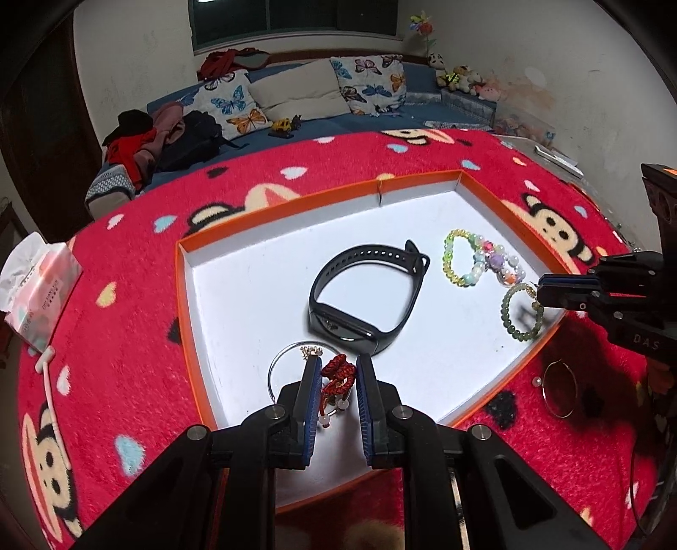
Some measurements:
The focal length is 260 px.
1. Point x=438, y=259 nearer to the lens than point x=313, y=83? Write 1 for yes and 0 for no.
1
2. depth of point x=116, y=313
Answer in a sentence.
From where the picture was taken, point x=116, y=313 is about 17.3 cm away.
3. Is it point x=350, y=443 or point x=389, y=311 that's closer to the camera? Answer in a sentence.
Point x=350, y=443 and point x=389, y=311 differ in depth, and the closer of them is point x=350, y=443.
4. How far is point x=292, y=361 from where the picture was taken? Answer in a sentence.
As far as I can tell, point x=292, y=361 is 15.6 cm from the camera.
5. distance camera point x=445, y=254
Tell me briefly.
The camera sees point x=445, y=254 at a depth of 21.0 cm.
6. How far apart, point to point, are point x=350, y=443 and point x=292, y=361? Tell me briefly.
The distance separating point x=350, y=443 and point x=292, y=361 is roughly 6.1 cm.
